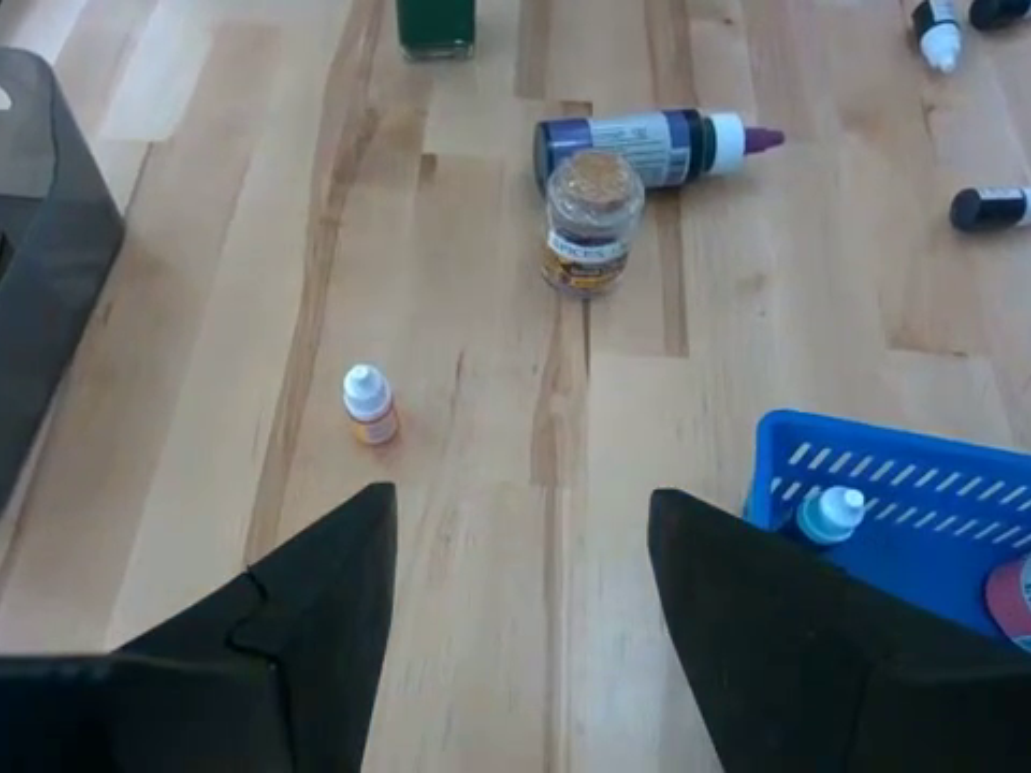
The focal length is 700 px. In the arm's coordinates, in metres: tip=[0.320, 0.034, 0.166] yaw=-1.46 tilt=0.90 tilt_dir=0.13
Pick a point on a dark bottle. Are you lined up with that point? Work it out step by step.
Dark bottle: pixel (439, 39)
Going straight down, the gripper lands at: (503, 685)
Gap right in the picture ≈ -0.025 m
Gap up in the picture ≈ 0.324 m
Picture right, in the arm's axes = (cos(yaw), sin(yaw)) = (cos(-1.46), sin(-1.46)) = (0.111, -0.994)
Picture up, in the arm's axes = (-sin(yaw), cos(yaw)) = (0.994, 0.111)
Move = gap right * picture right + gap up * picture up = -0.025 * (0.111, -0.994) + 0.324 * (0.994, 0.111) = (0.319, 0.061) m
New position = tip + move = (0.320, 0.034) + (0.319, 0.061) = (0.639, 0.095) m
Distance to move = sqrt(0.319^2 + 0.061^2) = 0.325 m
Lined up (within 0.02 m)? 0.325 >= 0.02, so no
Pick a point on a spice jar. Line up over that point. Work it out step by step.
Spice jar: pixel (596, 194)
Going straight down, the gripper lands at: (503, 685)
Gap right in the picture ≈ 0.040 m
Gap up in the picture ≈ 0.169 m
Picture right, in the arm's axes = (cos(yaw), sin(yaw)) = (cos(-1.46), sin(-1.46)) = (0.111, -0.994)
Picture up, in the arm's axes = (-sin(yaw), cos(yaw)) = (0.994, 0.111)
Move = gap right * picture right + gap up * picture up = 0.040 * (0.111, -0.994) + 0.169 * (0.994, 0.111) = (0.172, -0.021) m
New position = tip + move = (0.320, 0.034) + (0.172, -0.021) = (0.492, 0.013) m
Distance to move = sqrt(0.172^2 + (-0.021)^2) = 0.173 m
Lined up to begin with (within 0.02 m)? 0.173 >= 0.02, so no
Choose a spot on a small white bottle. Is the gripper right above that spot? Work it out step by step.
Small white bottle: pixel (825, 522)
Going straight down, the gripper lands at: (503, 685)
Gap right in the picture ≈ 0.104 m
Gap up in the picture ≈ 0.041 m
Picture right, in the arm's axes = (cos(yaw), sin(yaw)) = (cos(-1.46), sin(-1.46)) = (0.111, -0.994)
Picture up, in the arm's axes = (-sin(yaw), cos(yaw)) = (0.994, 0.111)
Move = gap right * picture right + gap up * picture up = 0.104 * (0.111, -0.994) + 0.041 * (0.994, 0.111) = (0.052, -0.099) m
New position = tip + move = (0.320, 0.034) + (0.052, -0.099) = (0.372, -0.065) m
Distance to move = sqrt(0.052^2 + (-0.099)^2) = 0.112 m
Lined up (within 0.02 m)? 0.112 >= 0.02, so no
